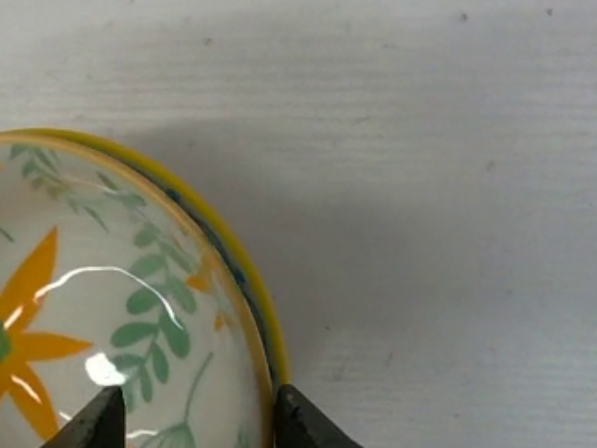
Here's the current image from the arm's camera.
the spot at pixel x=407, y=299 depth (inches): 7.7
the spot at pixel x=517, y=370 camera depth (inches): 7.6
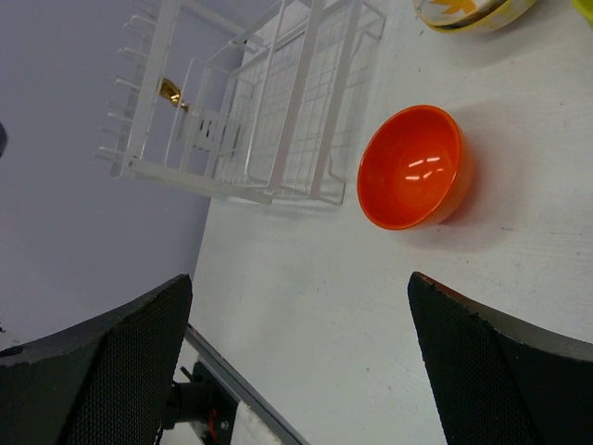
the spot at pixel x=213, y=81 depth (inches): 33.6
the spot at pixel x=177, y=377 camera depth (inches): 31.2
